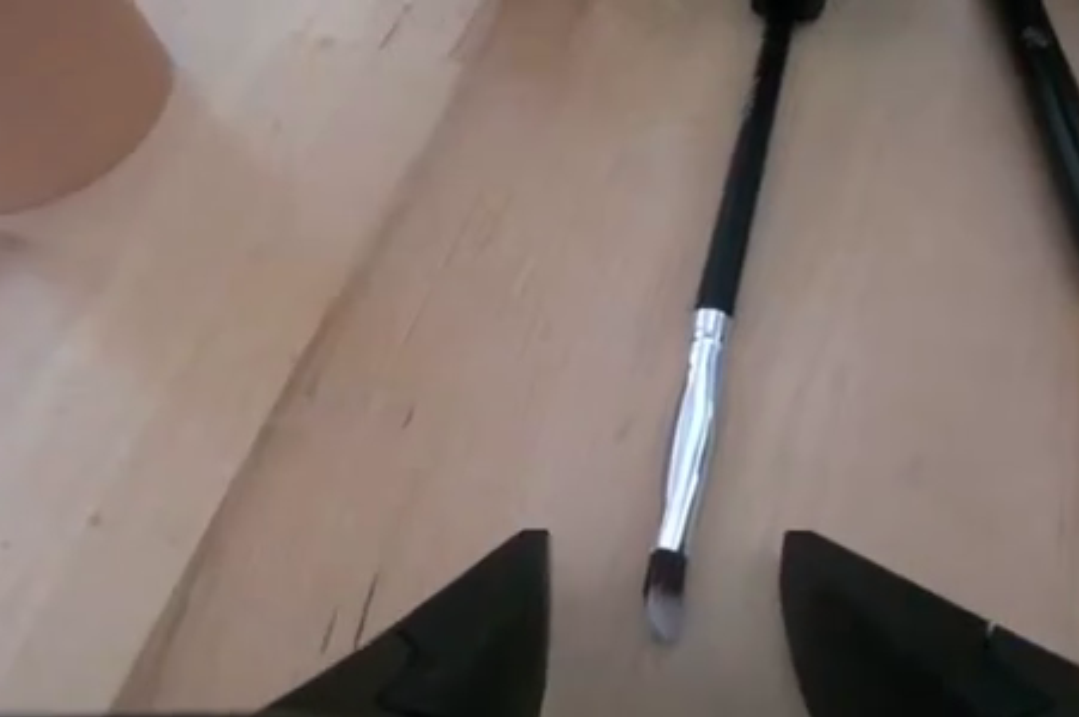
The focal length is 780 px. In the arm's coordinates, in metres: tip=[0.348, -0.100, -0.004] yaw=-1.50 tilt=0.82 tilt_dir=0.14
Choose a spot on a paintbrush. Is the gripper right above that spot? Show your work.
Paintbrush: at (680, 524)
Going straight down, the gripper lands at: (671, 580)
Gap right in the image ~ 0.002 m
Gap up in the image ~ 0.008 m
Image right, in the arm's axes = (cos(yaw), sin(yaw)) = (cos(-1.50), sin(-1.50)) = (0.071, -0.997)
Image up, in the arm's axes = (-sin(yaw), cos(yaw)) = (0.997, 0.071)
Move = gap right * image right + gap up * image up = 0.002 * (0.071, -0.997) + 0.008 * (0.997, 0.071) = (0.008, -0.001) m
Goal = tip + move = (0.348, -0.100) + (0.008, -0.001) = (0.356, -0.101) m
Length of the move = sqrt(0.008**2 + (-0.001)**2) = 0.008 m
Lined up (within 0.02 m)? 0.008 < 0.02, so yes
